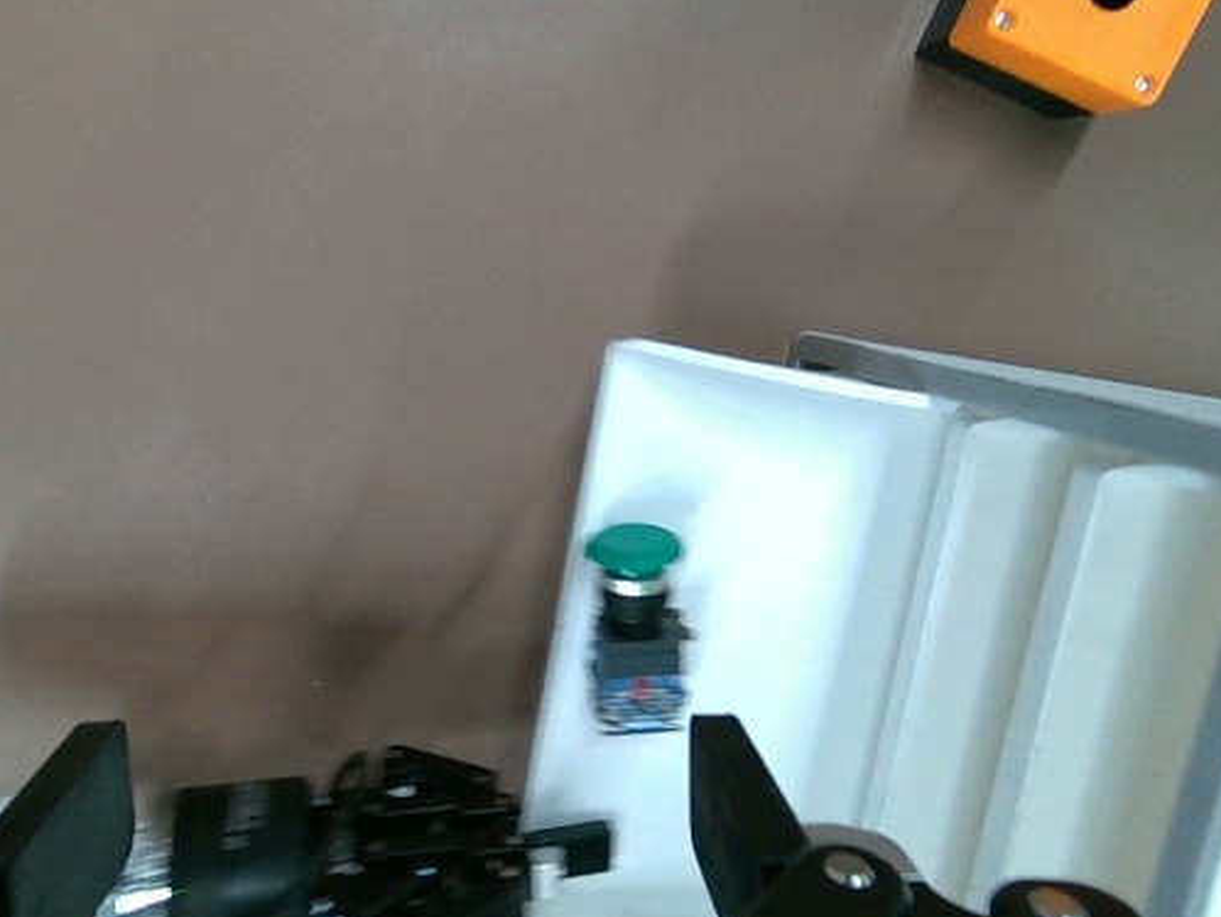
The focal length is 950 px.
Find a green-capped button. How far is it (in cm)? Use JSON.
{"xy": [626, 550], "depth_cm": 39.8}
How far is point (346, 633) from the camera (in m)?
0.485
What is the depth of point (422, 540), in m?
0.476
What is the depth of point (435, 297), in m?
0.454
